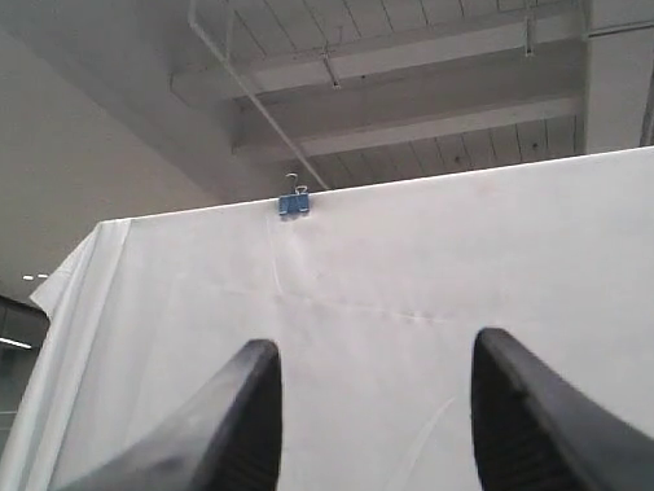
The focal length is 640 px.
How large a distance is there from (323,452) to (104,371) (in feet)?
1.247

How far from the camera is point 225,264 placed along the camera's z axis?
1.019 metres

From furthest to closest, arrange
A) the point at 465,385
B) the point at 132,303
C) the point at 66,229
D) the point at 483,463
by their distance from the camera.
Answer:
1. the point at 66,229
2. the point at 132,303
3. the point at 465,385
4. the point at 483,463

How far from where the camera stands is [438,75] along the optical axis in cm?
406.1

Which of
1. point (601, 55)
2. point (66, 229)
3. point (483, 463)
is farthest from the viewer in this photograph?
point (66, 229)

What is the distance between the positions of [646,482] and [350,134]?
4.208 metres

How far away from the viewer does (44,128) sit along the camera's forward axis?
3.528 meters

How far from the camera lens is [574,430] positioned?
0.079 m

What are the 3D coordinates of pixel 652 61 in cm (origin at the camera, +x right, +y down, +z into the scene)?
(157.9, -89.4, 305.2)

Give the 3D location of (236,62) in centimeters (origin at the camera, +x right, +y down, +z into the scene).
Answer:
(-53.9, -108.9, 381.4)

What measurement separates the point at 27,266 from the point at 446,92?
3415 mm

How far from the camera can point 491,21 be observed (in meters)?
3.321

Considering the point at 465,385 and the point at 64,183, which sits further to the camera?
the point at 64,183

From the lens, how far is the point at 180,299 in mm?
1019

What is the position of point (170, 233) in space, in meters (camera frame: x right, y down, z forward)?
(-0.262, -0.020, 1.083)

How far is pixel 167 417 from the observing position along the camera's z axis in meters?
0.941

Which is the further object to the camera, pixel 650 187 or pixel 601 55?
pixel 601 55

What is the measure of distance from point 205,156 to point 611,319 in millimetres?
3819

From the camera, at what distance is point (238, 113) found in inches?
180.50

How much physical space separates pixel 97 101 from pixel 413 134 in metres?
1.918

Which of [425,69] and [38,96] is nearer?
[38,96]

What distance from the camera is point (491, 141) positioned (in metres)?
4.502

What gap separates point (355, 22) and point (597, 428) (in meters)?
3.622
